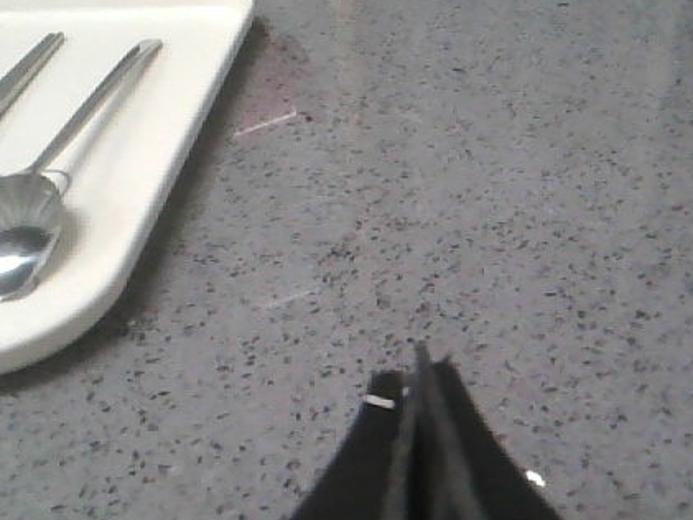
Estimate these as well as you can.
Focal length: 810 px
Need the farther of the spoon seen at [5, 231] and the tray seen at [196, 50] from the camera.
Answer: the tray
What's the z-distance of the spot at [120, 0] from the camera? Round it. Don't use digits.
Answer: sixteen inches
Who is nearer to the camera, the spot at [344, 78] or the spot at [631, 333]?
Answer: the spot at [631, 333]
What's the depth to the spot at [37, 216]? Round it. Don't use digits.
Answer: ten inches
